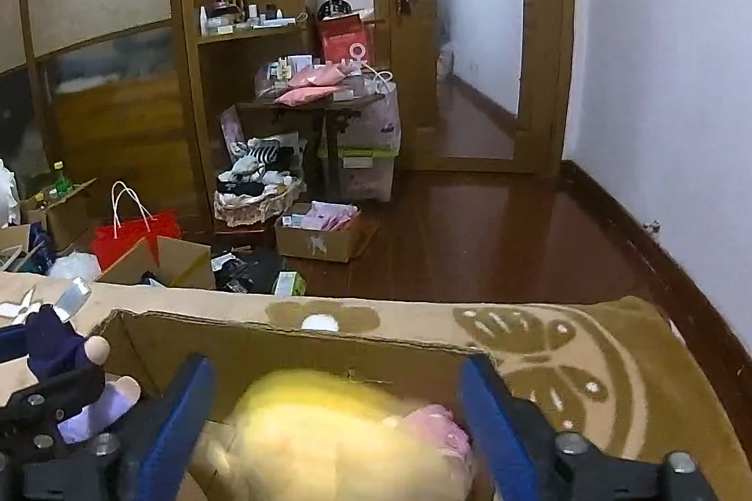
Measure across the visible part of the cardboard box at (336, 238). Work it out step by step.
Physical size ≈ 31.9 cm
Endpoints: (276, 242), (371, 237)
Size in pixels = sqrt((371 - 276)^2 + (242 - 237)^2) = 95 px
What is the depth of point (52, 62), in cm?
121.0
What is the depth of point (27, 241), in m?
0.916
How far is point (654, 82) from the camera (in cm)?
104.9
